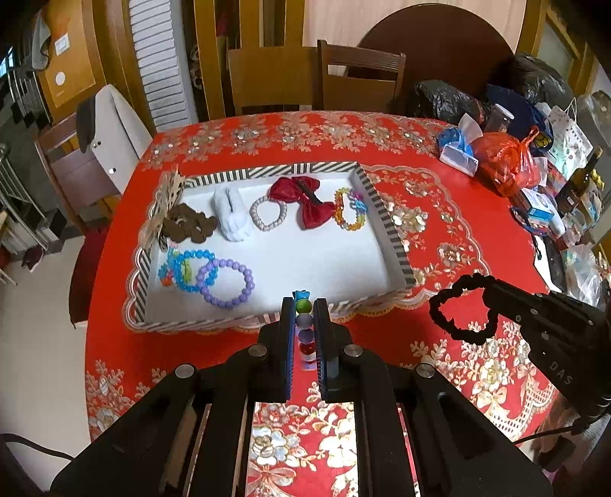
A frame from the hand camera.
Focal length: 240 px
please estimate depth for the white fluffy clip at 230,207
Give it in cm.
It's about 28.5 centimetres away.
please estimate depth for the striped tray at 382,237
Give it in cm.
It's about 31.5 centimetres away.
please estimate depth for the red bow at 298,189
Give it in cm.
It's about 34.6 centimetres away.
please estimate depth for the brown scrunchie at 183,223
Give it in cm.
It's about 29.9 centimetres away.
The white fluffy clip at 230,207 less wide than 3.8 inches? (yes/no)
Yes.
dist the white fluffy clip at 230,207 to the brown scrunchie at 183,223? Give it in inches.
Best guess: 3.1 inches.
